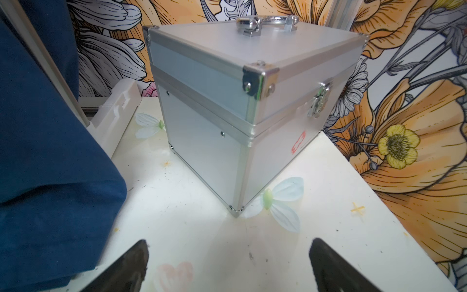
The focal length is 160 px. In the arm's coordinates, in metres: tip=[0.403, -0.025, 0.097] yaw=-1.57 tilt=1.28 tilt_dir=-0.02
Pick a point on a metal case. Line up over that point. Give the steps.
Metal case: at (214, 101)
Going straight down, the gripper lands at: (225, 282)
Offset right in the picture ≈ -0.015 m
Offset up in the picture ≈ 0.089 m
Picture right, in the arm's axes = (cos(yaw), sin(yaw)) = (cos(-1.57), sin(-1.57)) = (0.001, -1.000)
Picture up, in the arm's axes = (-sin(yaw), cos(yaw)) = (1.000, 0.001)
Move = offset right × picture right + offset up × picture up = -0.015 × (0.001, -1.000) + 0.089 × (1.000, 0.001) = (0.089, 0.015) m
Target = tip + move = (0.403, -0.025) + (0.089, 0.015) = (0.492, -0.010) m
Distance to move = √(0.089² + 0.015²) = 0.090 m
Lined up to begin with (within 0.02 m)? 0.090 ≥ 0.02, so no
